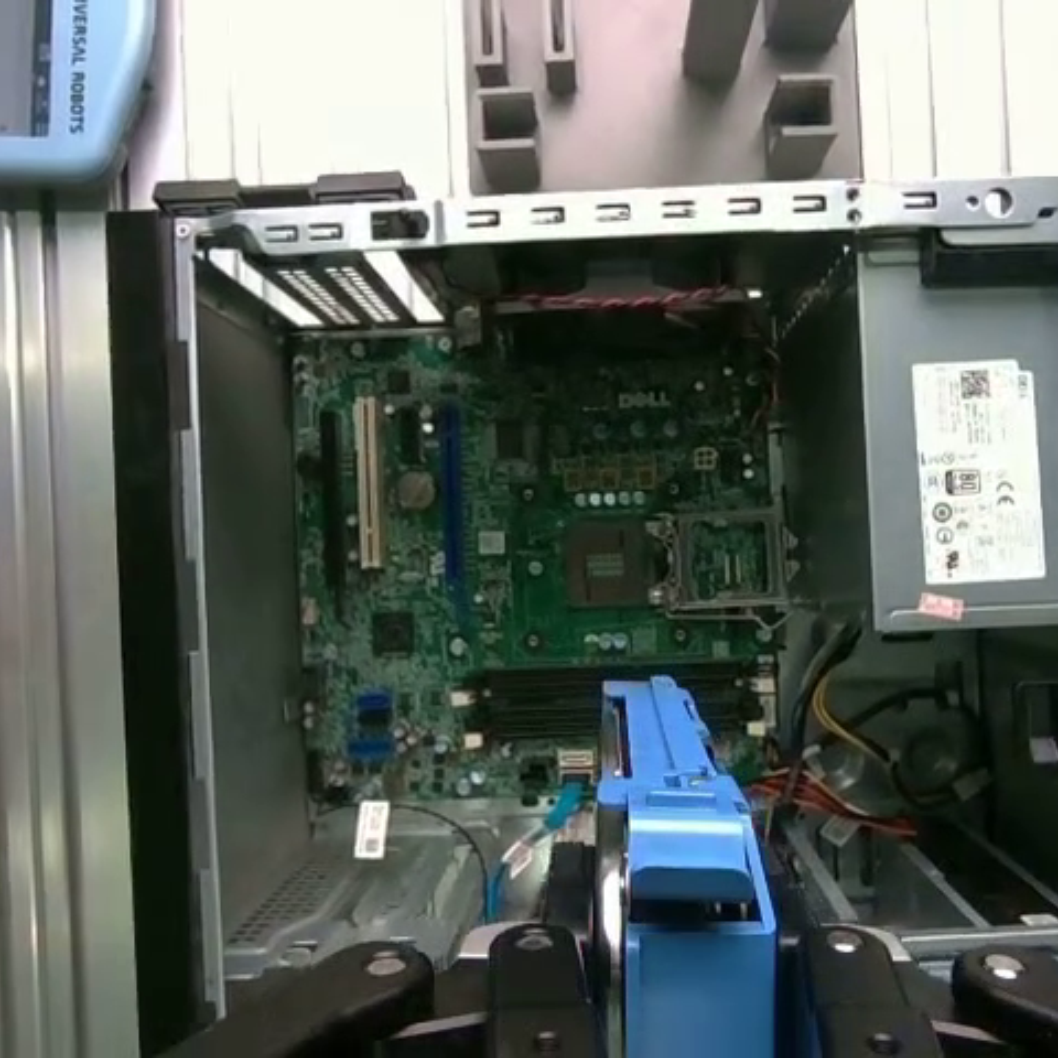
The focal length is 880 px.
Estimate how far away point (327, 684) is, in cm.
44.6
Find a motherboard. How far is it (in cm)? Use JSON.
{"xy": [538, 508], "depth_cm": 44.7}
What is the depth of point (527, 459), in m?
0.447
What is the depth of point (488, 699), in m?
0.442
